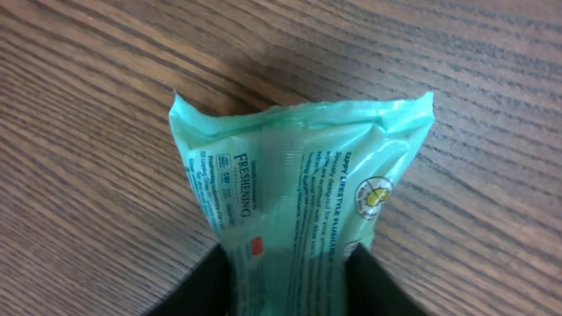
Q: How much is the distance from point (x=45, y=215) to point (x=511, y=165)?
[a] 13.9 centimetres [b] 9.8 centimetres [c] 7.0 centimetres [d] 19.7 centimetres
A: d
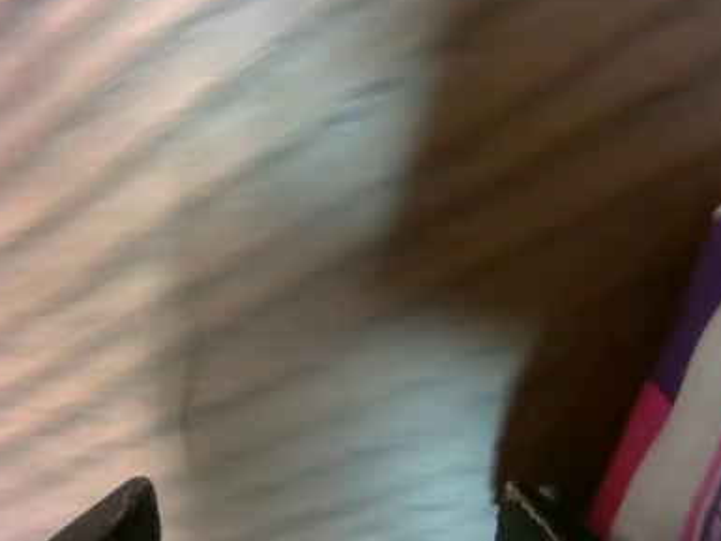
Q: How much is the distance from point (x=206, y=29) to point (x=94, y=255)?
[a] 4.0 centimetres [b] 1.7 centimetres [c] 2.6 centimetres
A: a
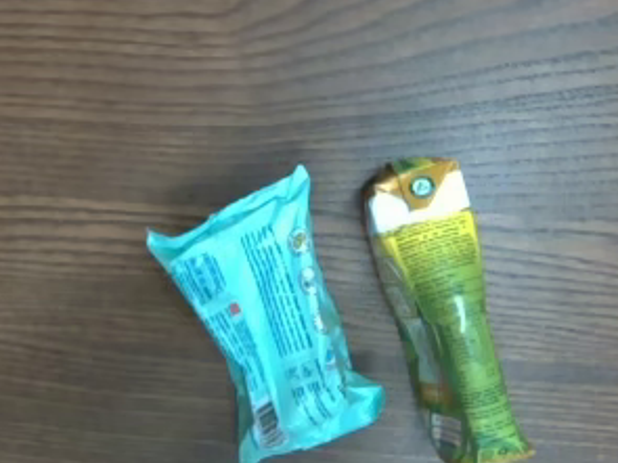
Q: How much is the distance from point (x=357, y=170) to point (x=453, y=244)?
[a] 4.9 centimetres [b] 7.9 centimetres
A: b
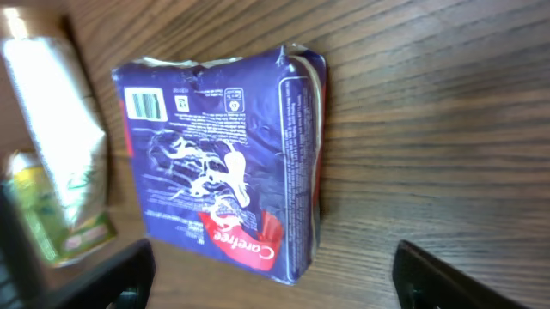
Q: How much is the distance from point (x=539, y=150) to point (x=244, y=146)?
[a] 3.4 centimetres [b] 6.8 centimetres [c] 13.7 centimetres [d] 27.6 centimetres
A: c
